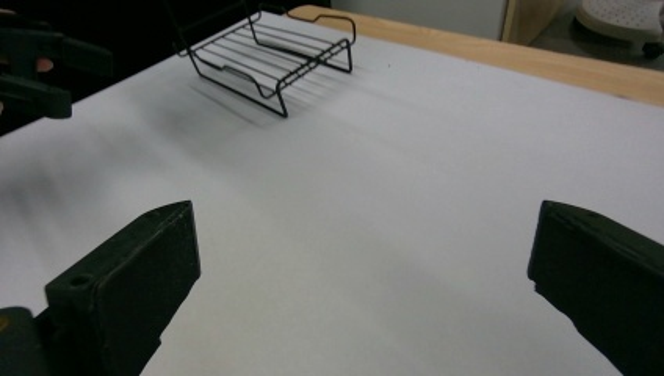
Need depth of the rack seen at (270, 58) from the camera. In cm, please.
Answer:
48.1cm
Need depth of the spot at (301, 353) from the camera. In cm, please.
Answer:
19.9cm
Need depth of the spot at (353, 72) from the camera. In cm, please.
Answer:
41.5cm
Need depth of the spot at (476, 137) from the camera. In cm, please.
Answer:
30.2cm
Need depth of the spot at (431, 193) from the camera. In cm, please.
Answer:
26.6cm
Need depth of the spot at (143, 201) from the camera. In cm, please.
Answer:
31.6cm
